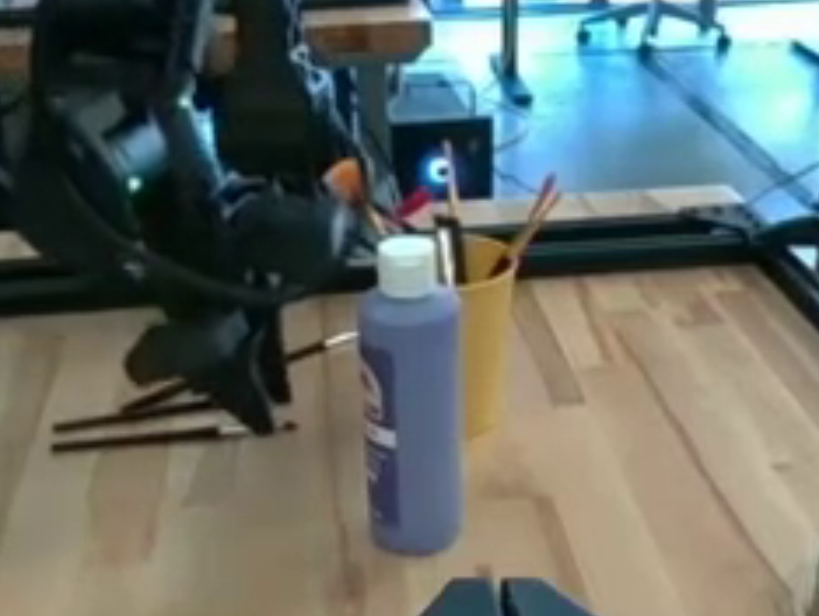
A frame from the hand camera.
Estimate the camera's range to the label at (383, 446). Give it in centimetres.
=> 56.9 cm
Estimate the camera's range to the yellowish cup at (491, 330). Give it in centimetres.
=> 65.2 cm
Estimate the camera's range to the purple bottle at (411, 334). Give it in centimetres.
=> 52.6 cm
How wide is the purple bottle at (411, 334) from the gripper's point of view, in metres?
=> 0.046 m
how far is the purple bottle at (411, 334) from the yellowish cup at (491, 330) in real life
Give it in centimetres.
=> 13.4 cm
